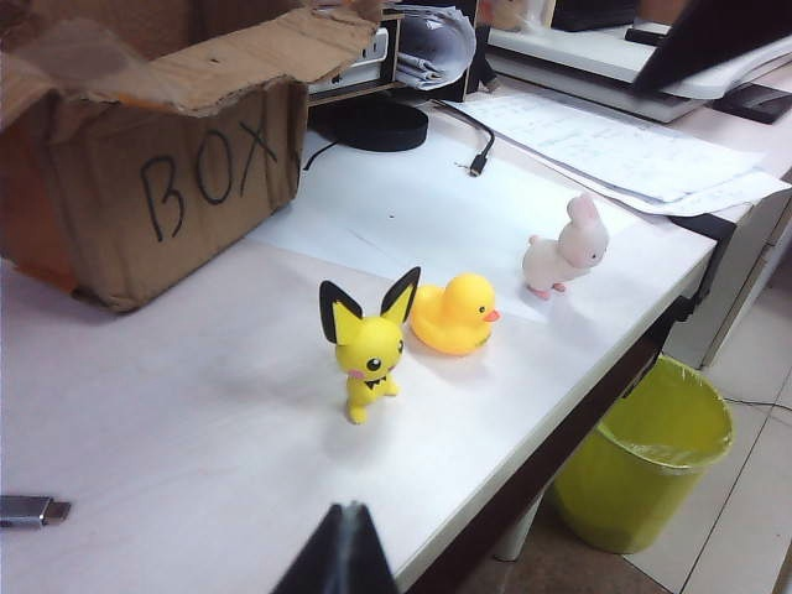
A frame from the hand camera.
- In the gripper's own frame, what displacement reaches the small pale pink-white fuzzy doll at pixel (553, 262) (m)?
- right by 0.099 m / down by 0.071 m / forward by 0.254 m
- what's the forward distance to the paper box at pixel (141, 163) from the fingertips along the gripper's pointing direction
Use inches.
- 8.3 in
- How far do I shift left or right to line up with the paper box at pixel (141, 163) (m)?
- left by 0.124 m
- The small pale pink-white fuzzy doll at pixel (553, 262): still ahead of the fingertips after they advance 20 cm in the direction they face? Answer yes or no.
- yes
